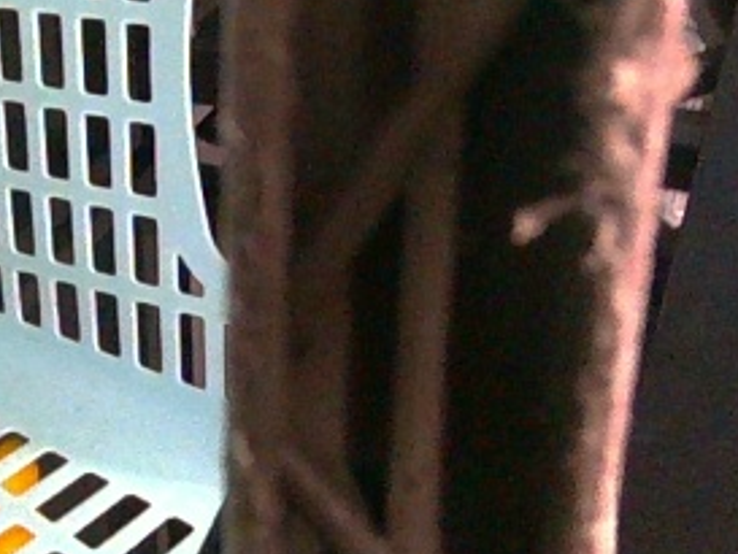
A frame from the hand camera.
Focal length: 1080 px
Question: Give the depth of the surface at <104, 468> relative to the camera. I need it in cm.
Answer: 31.1 centimetres

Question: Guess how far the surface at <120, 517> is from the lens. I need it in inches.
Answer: 11.6 inches

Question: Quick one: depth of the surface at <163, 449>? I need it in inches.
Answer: 12.3 inches

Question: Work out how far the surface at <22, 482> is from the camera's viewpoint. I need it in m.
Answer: 0.303 metres

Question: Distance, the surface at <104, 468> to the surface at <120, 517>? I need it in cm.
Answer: 2.1 centimetres

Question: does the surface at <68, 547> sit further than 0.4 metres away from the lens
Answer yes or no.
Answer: no

